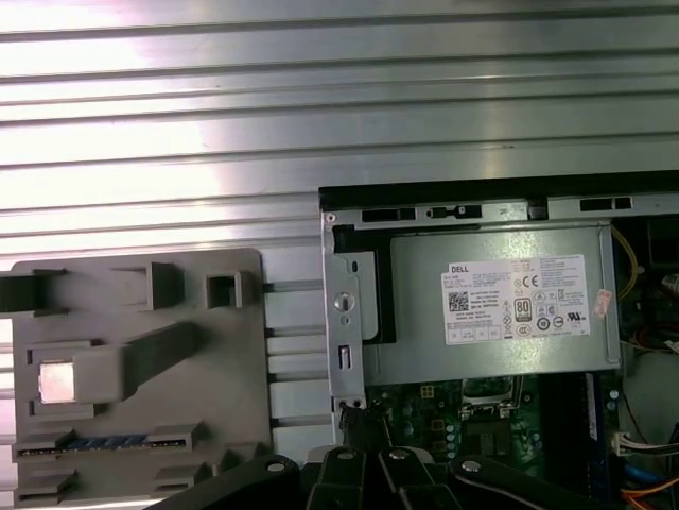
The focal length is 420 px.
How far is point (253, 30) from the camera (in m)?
0.383
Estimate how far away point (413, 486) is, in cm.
9.4
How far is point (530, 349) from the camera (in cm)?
21.9
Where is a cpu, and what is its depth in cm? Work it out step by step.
Position in the image: (55, 380)
Edges: (56, 362), (56, 403)
Size in pixels = 403 - 362 = 41 px
Physical size: about 3.4 cm
Distance = focal length * physical size / size in pixels = 420 * 3.4 / 41 = 34.8 cm
